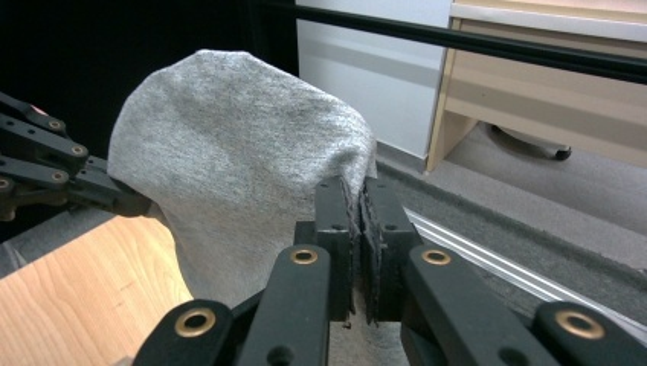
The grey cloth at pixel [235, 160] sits 141 mm from the camera.
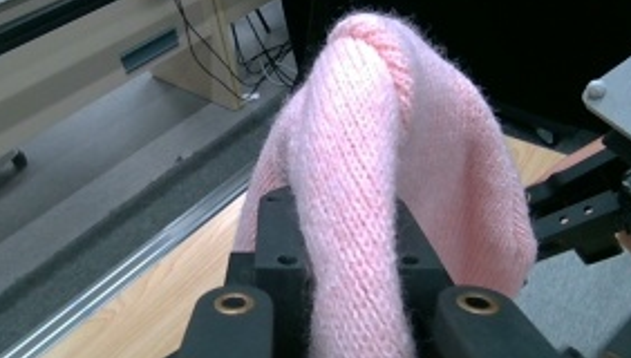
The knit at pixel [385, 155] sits 89 mm from the camera.
